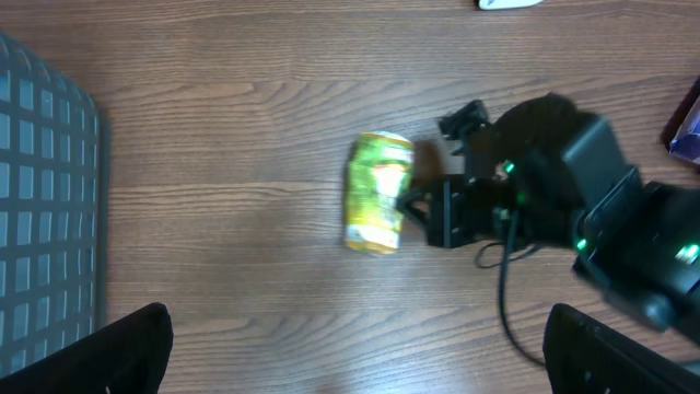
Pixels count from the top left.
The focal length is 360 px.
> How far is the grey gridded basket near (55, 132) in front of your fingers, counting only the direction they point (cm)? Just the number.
25.0
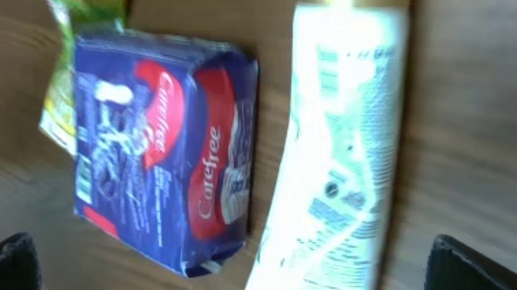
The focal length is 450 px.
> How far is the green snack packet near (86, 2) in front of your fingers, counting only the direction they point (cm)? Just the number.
22.6
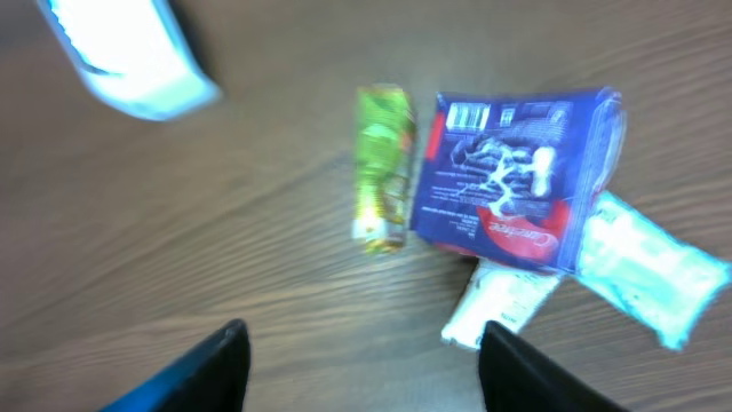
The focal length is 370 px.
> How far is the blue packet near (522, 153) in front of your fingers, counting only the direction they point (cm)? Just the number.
16.4
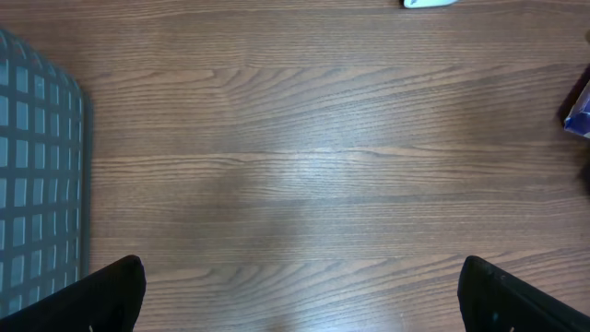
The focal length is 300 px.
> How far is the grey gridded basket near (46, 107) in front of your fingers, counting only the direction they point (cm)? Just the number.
25.2
